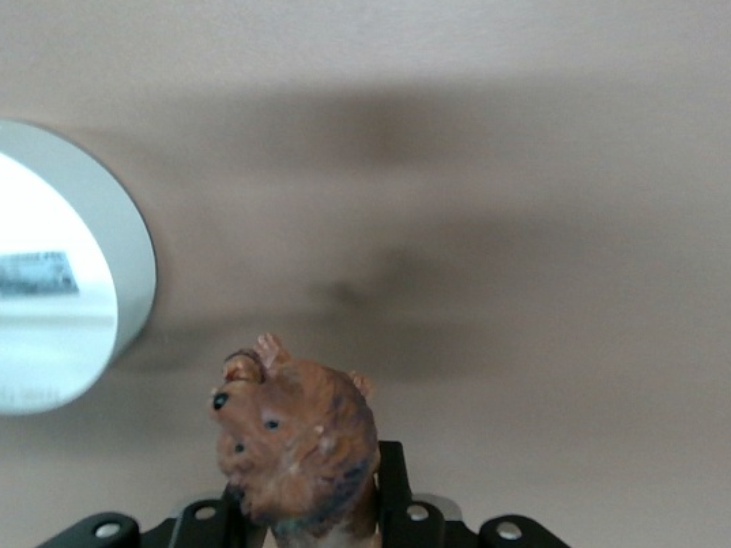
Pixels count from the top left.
How far from the camera would you say point [59, 154] is?

0.196 metres or so.

What is the distance between the camera and point [678, 90]?

Maybe 0.192 metres.

What's the range from the camera to point [422, 465]?

I'd estimate 0.266 metres.

